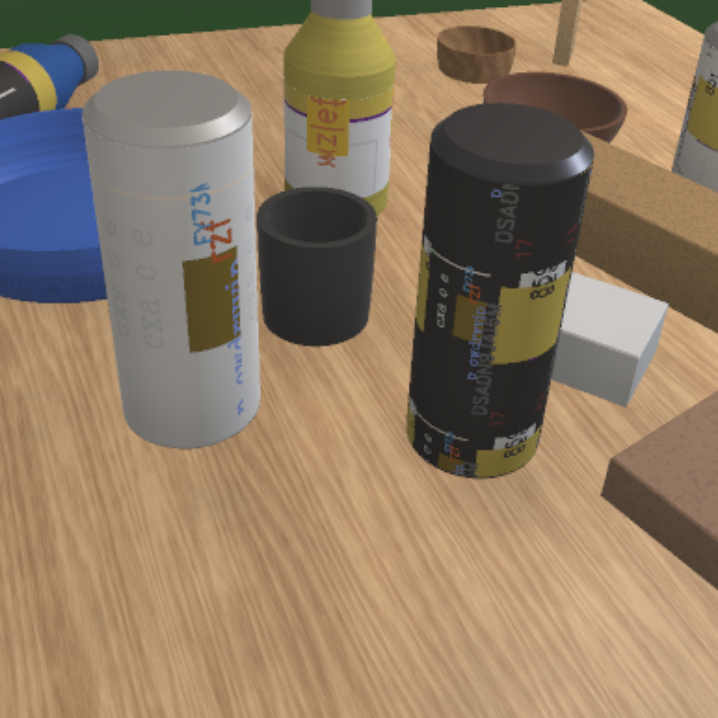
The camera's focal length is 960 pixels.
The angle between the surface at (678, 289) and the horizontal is 90°.
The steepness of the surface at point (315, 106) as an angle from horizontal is 90°.
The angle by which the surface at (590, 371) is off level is 90°.
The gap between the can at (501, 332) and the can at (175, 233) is 2 inches.
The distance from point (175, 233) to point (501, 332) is 4 inches.
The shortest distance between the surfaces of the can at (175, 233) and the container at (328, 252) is 1 inch.
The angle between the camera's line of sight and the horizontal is 39°.
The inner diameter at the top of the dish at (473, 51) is 2 inches.
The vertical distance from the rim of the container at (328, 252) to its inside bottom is 2 inches.
